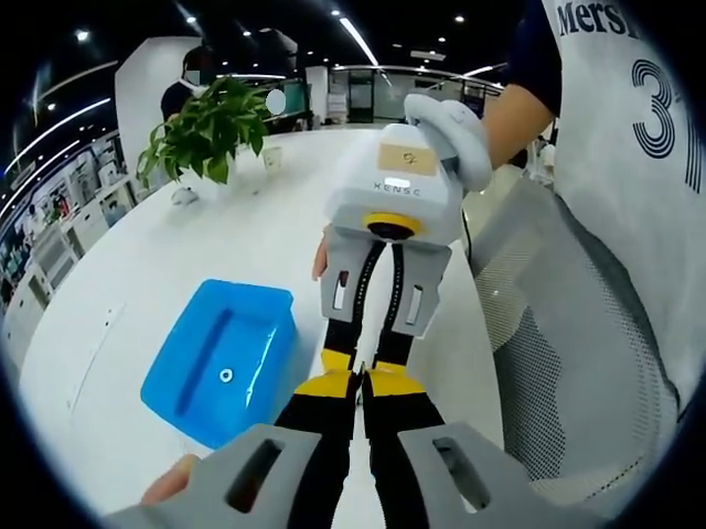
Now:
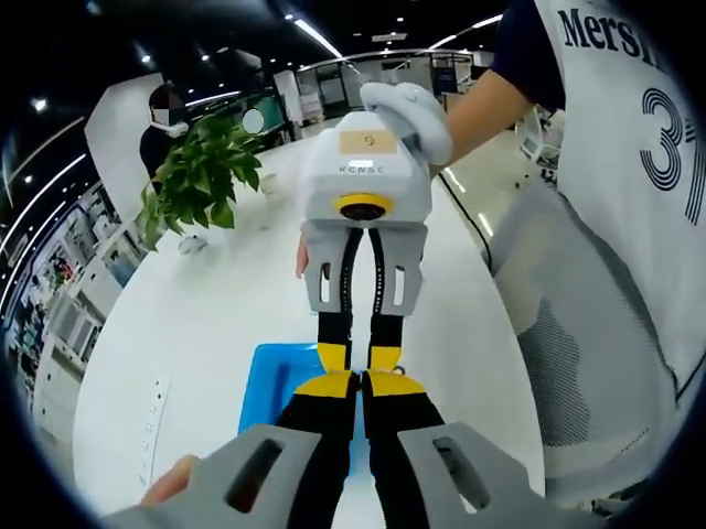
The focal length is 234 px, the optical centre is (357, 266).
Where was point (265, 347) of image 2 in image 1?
[212, 287]
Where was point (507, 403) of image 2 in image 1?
[469, 413]
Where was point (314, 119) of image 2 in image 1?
[337, 120]
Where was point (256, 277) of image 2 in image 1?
[233, 233]
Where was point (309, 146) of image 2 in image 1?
[323, 136]
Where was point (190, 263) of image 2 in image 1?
[178, 214]
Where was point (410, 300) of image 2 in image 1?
moved
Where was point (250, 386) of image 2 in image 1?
[184, 321]
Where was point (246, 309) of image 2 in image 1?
[213, 258]
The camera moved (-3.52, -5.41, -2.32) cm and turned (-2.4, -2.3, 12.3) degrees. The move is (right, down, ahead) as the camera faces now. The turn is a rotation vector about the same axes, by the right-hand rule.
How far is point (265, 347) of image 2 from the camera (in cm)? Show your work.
In image 1: (212, 287)
Lens distortion: too large to triangulate
Depth by eye ≈ 26.7 cm
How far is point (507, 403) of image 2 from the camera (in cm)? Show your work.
In image 1: (469, 413)
Lens distortion: too large to triangulate
Depth by eye ≈ 19.8 cm
